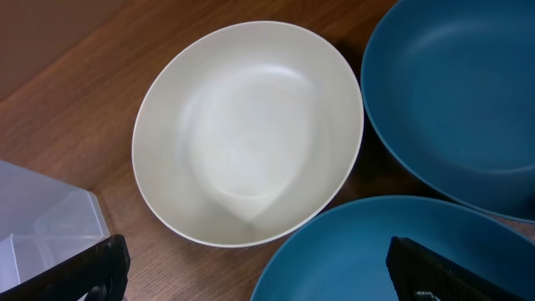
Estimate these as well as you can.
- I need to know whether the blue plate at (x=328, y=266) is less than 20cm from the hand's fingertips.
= yes
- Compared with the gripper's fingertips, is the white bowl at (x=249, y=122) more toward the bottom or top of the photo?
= top
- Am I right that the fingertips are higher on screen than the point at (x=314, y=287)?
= yes
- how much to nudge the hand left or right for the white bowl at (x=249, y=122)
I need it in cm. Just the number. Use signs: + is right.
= -1.7
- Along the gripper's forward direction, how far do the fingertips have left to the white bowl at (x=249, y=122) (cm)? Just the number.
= 19.1
